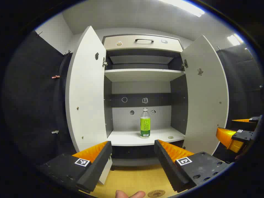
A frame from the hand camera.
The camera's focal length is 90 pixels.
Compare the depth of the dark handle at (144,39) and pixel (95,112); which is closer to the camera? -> Pixel (95,112).
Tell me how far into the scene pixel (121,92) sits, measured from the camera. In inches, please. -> 27.6 inches.
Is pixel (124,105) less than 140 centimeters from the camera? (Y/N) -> Y.
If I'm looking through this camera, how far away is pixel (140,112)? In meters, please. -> 0.690 meters.
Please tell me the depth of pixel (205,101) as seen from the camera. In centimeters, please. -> 28.8 centimeters.
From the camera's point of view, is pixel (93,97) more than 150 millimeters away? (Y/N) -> Y.
